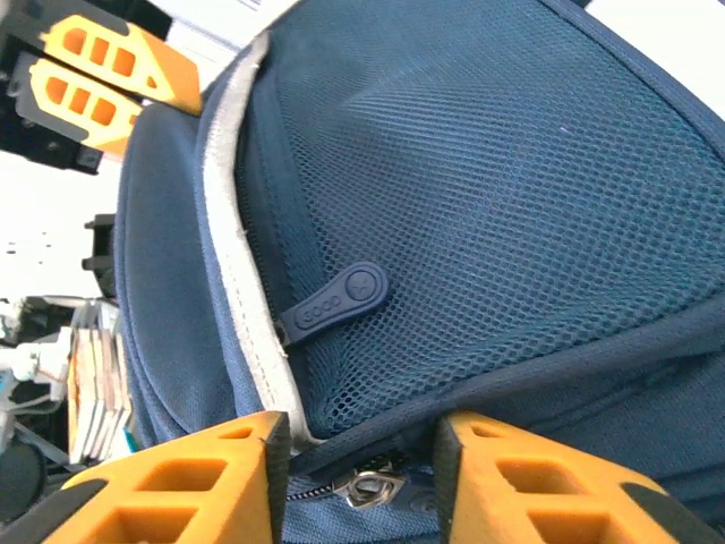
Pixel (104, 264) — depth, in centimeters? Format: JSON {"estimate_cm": 42.4}
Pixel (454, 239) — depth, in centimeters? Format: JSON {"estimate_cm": 10.5}
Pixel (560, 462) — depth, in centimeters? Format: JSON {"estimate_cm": 7.0}
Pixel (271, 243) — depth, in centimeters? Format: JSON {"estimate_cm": 12.9}
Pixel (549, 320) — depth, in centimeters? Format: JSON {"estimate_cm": 8.7}
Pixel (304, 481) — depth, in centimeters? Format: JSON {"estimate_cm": 9.1}
